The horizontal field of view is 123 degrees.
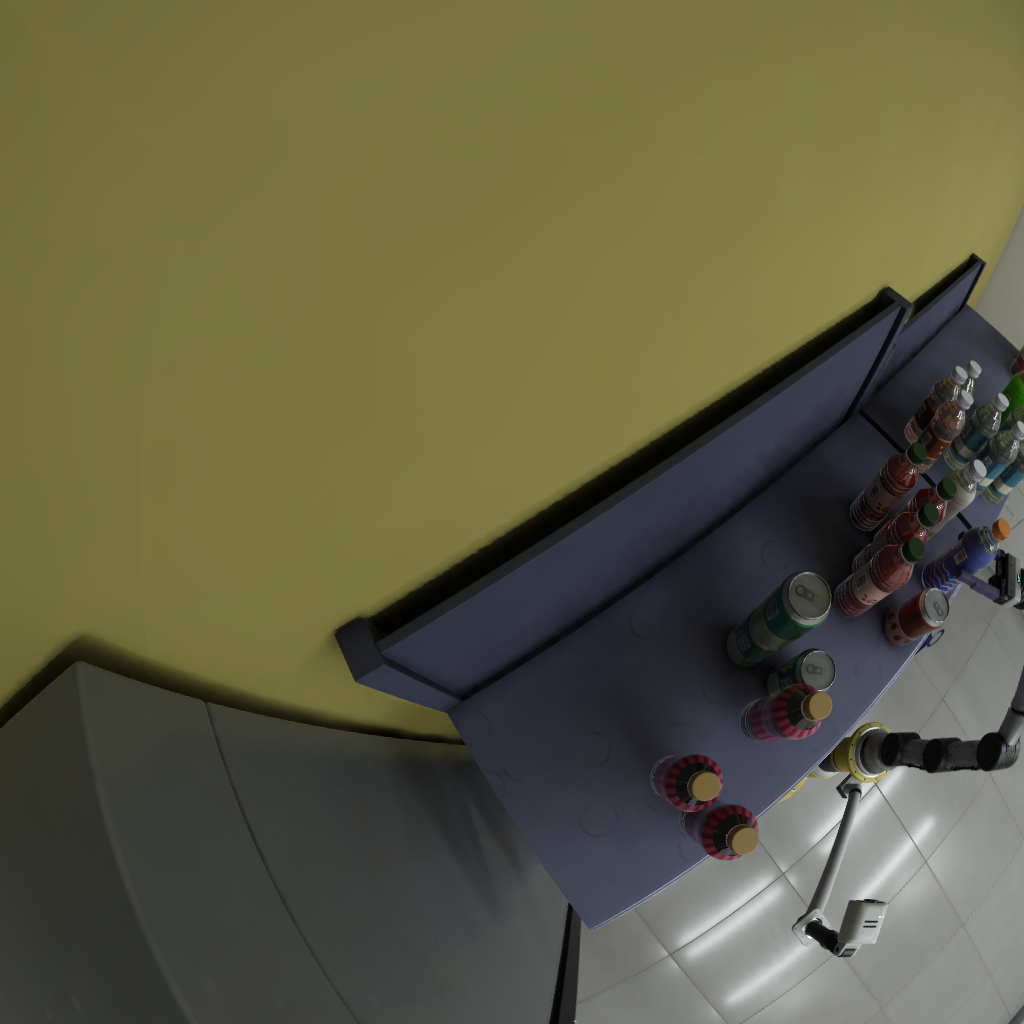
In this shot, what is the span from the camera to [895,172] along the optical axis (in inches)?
14.01

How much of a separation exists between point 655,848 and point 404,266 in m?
0.723

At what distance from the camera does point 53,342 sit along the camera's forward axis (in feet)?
0.435

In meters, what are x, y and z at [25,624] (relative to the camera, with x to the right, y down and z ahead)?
(-0.353, 0.082, 0.207)

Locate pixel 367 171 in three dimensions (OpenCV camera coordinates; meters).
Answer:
(-0.065, -0.154, 0.170)

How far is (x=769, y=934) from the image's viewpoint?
126.8 cm

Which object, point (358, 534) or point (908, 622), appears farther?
point (908, 622)

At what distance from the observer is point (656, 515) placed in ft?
1.839

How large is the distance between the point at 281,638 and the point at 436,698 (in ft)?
0.851

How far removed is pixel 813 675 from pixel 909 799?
2.102m

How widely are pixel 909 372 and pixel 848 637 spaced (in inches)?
28.96

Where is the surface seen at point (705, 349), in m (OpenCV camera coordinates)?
(0.197, -0.165, 0.437)

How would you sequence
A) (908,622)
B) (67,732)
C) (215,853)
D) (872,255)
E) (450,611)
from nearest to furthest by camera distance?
(67,732), (215,853), (450,611), (872,255), (908,622)

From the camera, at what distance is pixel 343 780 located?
0.503 metres

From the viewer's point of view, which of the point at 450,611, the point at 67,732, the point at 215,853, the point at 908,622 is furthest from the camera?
the point at 908,622

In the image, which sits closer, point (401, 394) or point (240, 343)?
point (240, 343)

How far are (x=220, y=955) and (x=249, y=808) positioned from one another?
0.154 m

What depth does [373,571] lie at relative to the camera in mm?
413

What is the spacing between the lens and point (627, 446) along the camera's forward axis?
0.499m

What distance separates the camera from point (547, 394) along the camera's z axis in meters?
0.363

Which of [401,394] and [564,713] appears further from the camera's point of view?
[564,713]

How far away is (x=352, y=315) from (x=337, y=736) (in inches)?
22.04

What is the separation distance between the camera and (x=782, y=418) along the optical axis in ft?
1.898
